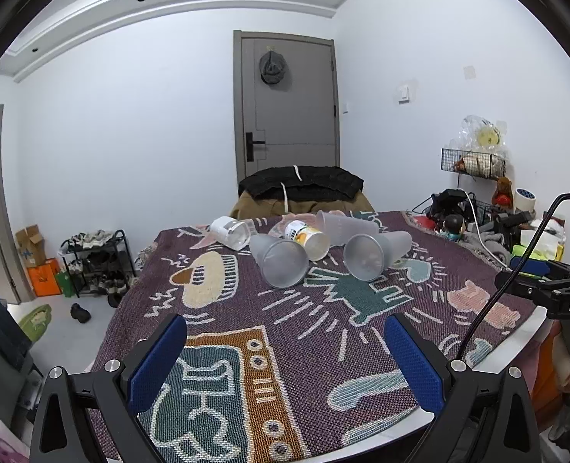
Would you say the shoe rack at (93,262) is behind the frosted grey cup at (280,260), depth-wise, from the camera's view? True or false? True
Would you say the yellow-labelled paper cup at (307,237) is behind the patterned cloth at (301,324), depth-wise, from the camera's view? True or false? True
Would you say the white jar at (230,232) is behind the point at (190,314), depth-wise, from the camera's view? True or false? True
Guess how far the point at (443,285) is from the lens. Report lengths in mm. Its depth is about 371 mm.
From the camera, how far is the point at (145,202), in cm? I'd estimate 168.2 cm.
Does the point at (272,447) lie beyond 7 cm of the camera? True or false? True
